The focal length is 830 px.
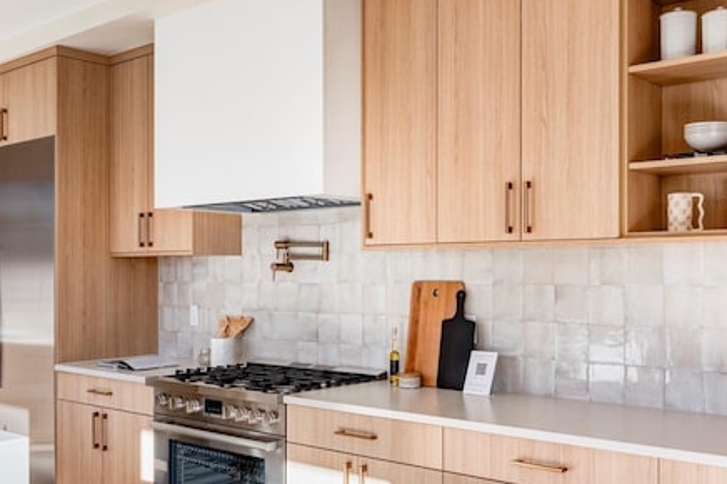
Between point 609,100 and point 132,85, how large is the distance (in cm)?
275

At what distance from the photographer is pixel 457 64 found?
2.99 m

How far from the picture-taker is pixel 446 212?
302cm

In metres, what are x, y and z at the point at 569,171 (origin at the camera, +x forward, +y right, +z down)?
(2.68, 0.67, -0.23)

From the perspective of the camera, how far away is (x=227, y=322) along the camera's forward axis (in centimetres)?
426

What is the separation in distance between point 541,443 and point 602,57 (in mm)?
1215

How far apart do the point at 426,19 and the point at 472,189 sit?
0.67 m

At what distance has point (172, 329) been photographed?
4670mm

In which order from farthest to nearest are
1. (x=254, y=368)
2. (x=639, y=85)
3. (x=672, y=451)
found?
(x=254, y=368) → (x=639, y=85) → (x=672, y=451)

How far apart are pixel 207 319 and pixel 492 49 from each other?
2307mm

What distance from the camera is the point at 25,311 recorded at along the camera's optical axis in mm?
4493

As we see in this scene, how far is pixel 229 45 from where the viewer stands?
357 centimetres

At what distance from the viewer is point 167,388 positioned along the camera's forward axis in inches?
145

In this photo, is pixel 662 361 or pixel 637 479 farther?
pixel 662 361

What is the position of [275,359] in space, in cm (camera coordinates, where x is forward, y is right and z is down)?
(411, -43, 58)

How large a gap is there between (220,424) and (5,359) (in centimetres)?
181

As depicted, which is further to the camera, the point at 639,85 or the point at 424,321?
the point at 424,321

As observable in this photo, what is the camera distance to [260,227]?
13.9ft

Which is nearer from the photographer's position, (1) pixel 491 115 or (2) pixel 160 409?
(1) pixel 491 115

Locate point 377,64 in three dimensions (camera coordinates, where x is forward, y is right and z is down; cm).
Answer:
(326, 6, -69)

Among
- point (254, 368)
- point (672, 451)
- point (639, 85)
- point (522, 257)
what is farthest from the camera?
point (254, 368)

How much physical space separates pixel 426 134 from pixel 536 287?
0.71 metres

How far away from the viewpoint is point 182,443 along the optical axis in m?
3.60
